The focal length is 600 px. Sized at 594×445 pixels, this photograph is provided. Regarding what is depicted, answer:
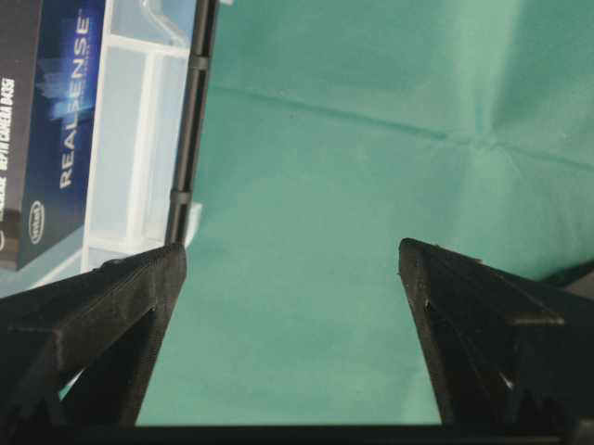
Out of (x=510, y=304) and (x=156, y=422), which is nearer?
(x=510, y=304)

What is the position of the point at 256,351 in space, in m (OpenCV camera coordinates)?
(-0.025, 0.082, 0.408)

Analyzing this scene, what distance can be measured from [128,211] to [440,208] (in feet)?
0.712

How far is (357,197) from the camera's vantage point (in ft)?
1.225

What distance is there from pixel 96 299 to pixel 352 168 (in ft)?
0.905

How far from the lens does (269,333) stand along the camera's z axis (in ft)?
1.323

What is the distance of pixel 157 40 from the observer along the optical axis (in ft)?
0.647

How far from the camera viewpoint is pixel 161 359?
16.32 inches

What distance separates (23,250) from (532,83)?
0.284 metres

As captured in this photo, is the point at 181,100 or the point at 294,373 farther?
the point at 294,373

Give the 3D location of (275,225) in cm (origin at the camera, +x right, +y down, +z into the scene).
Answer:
(-1.1, -0.3, 38.3)

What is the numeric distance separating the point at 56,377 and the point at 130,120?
12.7 cm

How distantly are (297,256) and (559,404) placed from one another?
0.308 metres

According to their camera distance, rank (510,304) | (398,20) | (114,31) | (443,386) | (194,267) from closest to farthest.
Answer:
(510,304), (443,386), (114,31), (398,20), (194,267)

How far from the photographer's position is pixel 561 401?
0.080m

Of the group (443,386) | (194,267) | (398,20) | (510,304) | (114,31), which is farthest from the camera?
(194,267)

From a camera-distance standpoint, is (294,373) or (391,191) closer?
(391,191)

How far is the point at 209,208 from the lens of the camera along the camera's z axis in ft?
1.255

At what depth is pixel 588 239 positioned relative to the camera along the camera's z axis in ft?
1.204

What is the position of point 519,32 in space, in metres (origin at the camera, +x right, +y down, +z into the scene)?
(0.127, -0.111, 0.339)

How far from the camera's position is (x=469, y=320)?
0.372 feet

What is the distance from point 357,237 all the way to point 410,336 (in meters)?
0.076

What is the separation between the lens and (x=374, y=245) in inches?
15.00
